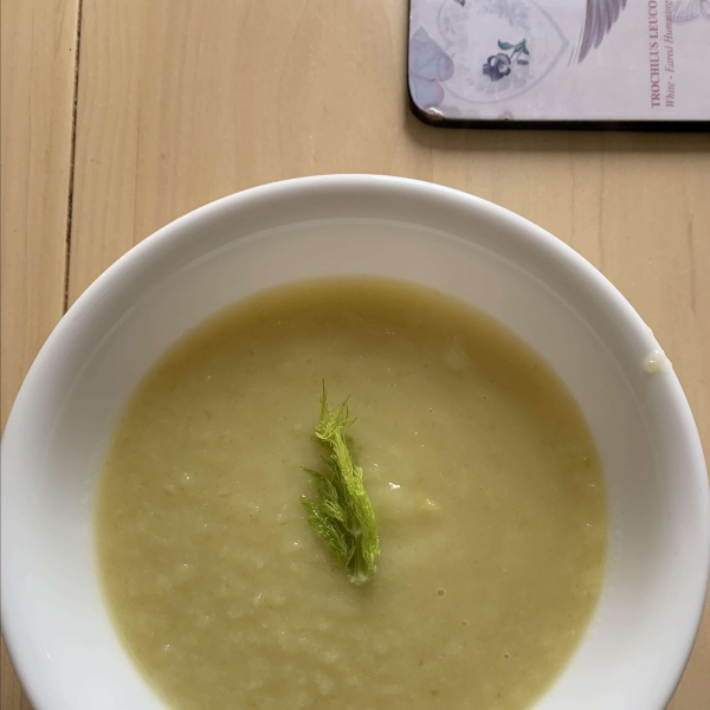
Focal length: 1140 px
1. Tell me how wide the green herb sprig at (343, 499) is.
Somewhere near 0.015m.
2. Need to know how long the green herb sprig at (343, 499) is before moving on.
Looks like 0.048m.
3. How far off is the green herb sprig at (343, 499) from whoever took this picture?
Approximately 0.273m.
